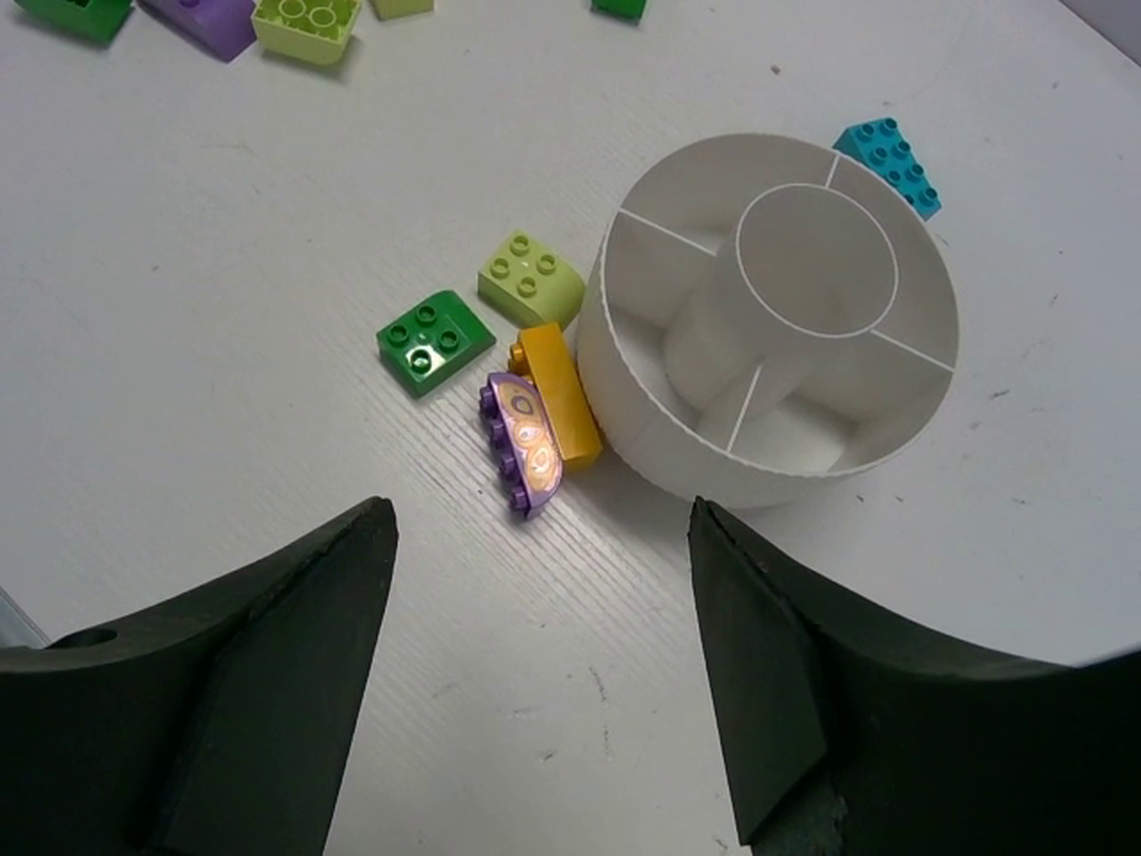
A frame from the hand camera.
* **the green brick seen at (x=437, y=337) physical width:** 4.6 centimeters
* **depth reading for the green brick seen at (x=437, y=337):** 32.0 centimeters
